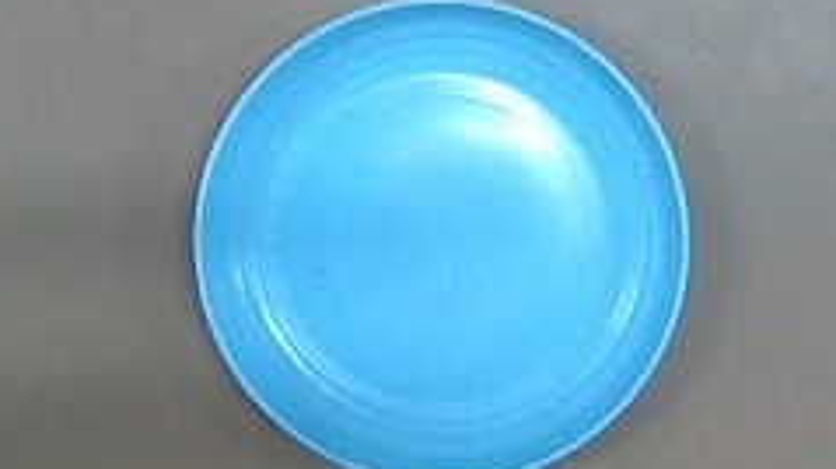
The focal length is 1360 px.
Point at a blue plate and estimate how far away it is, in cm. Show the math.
Pixel: (442, 204)
Opposite edges: (197, 241), (687, 241)
Size in the image = 687 - 197 = 490 px
Actual size ≈ 19.7 cm
Depth = focal length * actual size / size in the image = 1360 * 19.7 / 490 = 54.7 cm
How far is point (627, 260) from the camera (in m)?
0.560
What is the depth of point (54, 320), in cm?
56.5
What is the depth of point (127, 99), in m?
0.559
